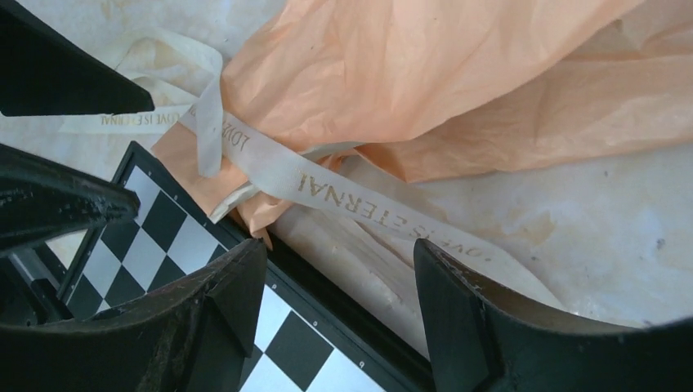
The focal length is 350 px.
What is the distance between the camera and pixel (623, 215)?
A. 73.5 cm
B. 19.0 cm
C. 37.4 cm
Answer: B
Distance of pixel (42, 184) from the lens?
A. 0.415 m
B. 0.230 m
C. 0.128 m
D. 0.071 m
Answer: C
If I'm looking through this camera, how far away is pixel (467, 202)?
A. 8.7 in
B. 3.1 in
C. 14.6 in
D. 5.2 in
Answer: A
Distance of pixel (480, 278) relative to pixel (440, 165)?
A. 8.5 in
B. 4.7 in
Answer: B
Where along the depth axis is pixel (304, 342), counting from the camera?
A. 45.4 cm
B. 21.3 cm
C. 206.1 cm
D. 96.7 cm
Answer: B
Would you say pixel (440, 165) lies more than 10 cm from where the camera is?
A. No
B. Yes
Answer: B
